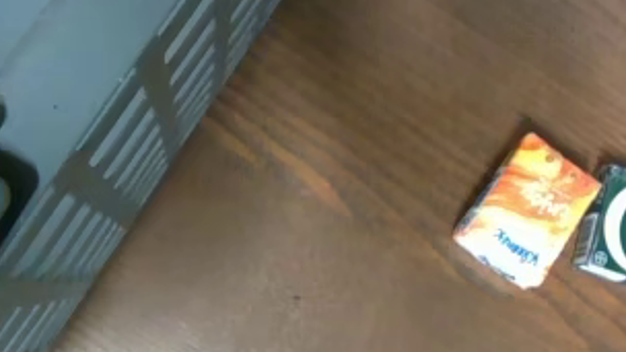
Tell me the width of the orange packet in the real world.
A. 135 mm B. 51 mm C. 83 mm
B
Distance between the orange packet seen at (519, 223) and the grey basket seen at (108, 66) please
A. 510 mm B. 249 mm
B
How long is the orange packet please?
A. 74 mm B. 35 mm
A
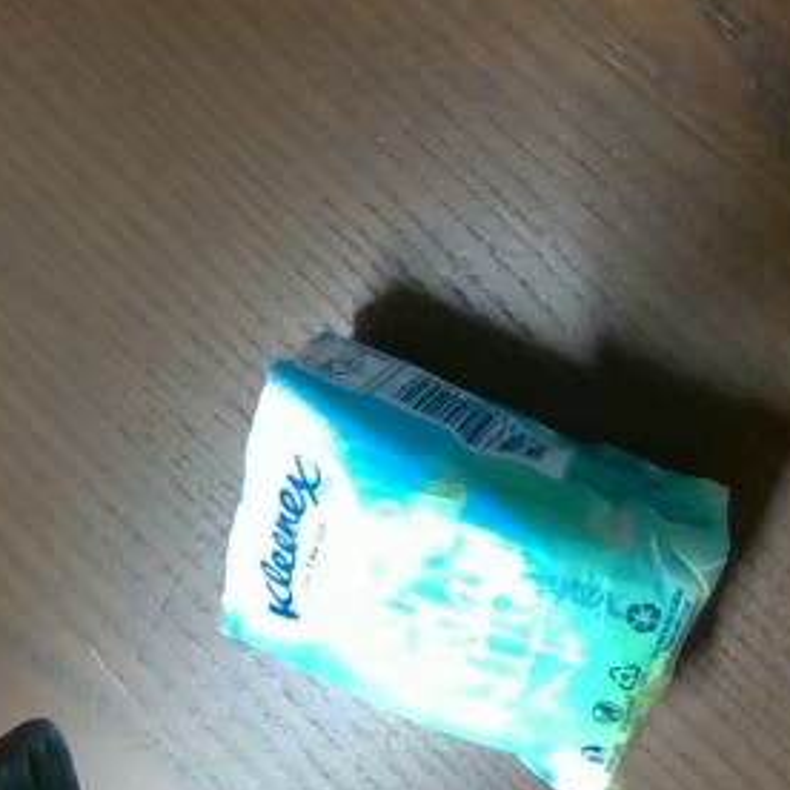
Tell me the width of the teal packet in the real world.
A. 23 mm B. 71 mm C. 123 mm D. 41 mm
B
